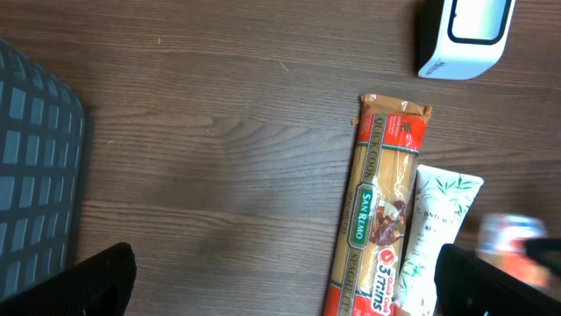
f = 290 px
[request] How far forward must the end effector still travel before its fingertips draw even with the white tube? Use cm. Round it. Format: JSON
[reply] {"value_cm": 24}
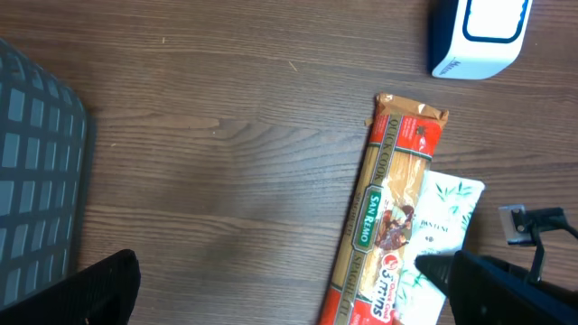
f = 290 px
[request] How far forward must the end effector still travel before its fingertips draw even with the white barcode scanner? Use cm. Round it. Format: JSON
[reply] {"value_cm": 31}
